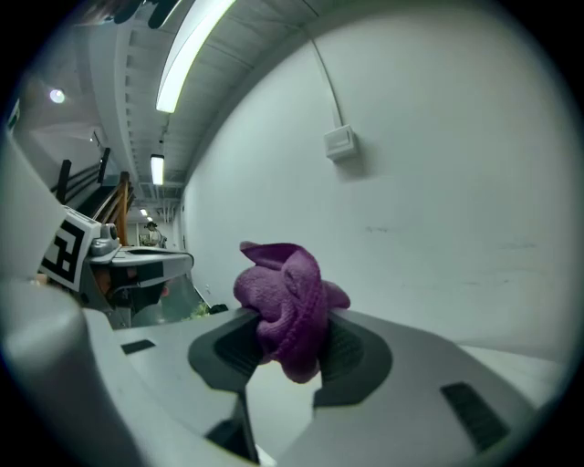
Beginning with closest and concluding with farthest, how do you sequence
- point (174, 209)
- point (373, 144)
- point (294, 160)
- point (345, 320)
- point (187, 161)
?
1. point (345, 320)
2. point (373, 144)
3. point (294, 160)
4. point (187, 161)
5. point (174, 209)

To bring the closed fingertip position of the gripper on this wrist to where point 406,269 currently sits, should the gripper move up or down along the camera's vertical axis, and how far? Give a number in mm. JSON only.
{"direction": "down", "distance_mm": 35}

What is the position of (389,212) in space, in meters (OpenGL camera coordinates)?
(0.249, 0.062, -0.318)

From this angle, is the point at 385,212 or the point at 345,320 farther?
the point at 385,212

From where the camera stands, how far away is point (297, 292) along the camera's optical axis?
0.08 m

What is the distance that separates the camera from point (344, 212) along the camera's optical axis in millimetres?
400

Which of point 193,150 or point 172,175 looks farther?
point 172,175

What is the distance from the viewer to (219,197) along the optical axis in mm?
1043

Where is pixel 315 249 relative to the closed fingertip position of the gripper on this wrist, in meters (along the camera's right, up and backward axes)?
(0.081, 0.004, -0.369)

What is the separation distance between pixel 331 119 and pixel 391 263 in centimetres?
50.1

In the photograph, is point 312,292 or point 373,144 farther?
point 373,144

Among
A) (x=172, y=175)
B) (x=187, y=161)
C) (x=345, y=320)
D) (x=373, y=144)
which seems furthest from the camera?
(x=172, y=175)

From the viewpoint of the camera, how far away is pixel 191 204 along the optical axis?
1964 mm

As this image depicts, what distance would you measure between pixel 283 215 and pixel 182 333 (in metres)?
0.53

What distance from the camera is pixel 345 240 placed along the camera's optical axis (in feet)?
1.32

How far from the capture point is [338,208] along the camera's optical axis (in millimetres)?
411

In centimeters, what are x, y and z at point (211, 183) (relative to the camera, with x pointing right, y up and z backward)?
(-81.9, 51.2, -119.7)

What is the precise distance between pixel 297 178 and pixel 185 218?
2988mm

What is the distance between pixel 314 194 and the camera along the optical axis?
46.5cm

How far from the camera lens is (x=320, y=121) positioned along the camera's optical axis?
41.8cm

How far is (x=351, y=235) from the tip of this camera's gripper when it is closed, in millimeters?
338

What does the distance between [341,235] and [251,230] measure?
1.637 feet

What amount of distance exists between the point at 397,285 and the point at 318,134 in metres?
0.55

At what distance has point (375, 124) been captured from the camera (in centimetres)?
30.6

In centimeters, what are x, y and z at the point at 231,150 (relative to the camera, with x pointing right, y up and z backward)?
(-47.7, 65.0, -89.7)

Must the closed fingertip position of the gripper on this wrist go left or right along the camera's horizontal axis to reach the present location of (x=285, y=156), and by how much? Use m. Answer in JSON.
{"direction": "left", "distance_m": 0.032}

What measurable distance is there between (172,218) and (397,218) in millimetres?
5541
